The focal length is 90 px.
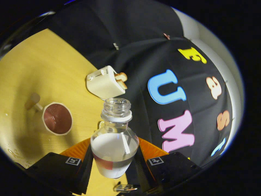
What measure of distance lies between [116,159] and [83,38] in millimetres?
1085

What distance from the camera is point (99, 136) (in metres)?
0.094

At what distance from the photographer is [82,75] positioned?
463mm

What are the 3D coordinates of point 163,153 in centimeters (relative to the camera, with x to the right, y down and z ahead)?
(4.4, 7.4, 8.2)

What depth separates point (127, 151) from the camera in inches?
3.30

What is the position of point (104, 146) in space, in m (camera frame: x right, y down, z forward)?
(-0.028, 0.064, 0.085)

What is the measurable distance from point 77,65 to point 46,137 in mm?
493

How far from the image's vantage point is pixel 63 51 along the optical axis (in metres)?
0.348

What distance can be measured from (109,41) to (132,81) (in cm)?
59.7

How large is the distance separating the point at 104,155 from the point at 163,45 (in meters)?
1.209

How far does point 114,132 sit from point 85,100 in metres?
0.373

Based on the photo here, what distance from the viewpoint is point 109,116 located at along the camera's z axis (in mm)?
87

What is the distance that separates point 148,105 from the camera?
69.1 centimetres

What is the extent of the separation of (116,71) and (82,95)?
1.942ft

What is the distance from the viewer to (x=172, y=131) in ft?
1.900

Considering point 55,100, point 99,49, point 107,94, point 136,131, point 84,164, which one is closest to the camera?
point 84,164

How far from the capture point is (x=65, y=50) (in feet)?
1.211

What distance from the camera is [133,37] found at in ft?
2.642

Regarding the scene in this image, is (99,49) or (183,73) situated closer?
(183,73)

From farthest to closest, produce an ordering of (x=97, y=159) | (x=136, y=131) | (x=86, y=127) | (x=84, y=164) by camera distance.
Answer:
1. (x=136, y=131)
2. (x=86, y=127)
3. (x=97, y=159)
4. (x=84, y=164)

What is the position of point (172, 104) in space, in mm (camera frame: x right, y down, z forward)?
(332, 51, 649)

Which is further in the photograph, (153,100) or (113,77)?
(153,100)

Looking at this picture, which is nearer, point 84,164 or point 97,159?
point 84,164
